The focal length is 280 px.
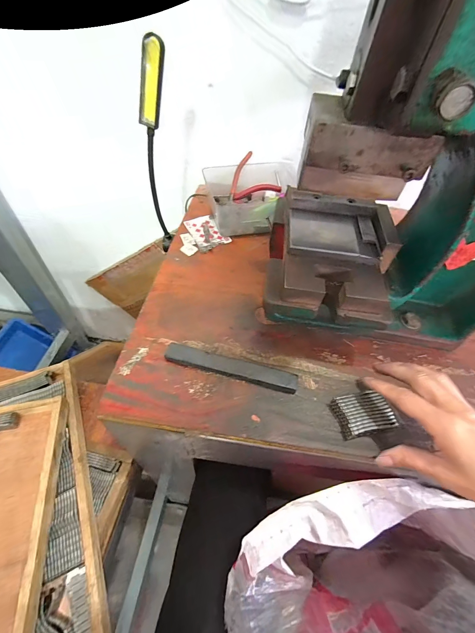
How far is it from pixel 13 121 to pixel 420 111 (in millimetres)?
845

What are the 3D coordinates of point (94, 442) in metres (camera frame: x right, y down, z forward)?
(-0.237, 0.210, 0.474)

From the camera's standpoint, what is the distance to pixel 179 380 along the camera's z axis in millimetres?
322

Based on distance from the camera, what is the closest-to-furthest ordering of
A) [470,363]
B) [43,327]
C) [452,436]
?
1. [452,436]
2. [470,363]
3. [43,327]

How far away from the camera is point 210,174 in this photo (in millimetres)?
590

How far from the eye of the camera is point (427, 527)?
0.438 m

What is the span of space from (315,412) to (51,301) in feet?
3.168

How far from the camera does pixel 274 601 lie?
372mm

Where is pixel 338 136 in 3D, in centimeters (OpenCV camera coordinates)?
(8.2, -14.7, 23.3)

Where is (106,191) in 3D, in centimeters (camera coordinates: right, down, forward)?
(-37.2, -35.6, 81.2)

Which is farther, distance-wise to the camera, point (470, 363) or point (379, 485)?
point (470, 363)

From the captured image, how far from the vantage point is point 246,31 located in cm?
42.3

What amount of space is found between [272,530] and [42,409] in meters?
0.367

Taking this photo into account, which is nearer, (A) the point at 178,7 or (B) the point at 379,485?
(B) the point at 379,485

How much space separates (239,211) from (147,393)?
31.0 cm

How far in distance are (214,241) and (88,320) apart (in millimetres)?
835

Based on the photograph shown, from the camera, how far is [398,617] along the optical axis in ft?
1.254

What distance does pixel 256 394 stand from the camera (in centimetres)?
31.4

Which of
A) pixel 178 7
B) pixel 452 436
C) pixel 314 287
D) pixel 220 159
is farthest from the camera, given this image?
pixel 220 159

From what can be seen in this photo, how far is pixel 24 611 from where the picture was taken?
0.297 metres

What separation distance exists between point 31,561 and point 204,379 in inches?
11.10

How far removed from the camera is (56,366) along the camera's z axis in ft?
1.683

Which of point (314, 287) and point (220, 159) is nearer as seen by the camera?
point (314, 287)
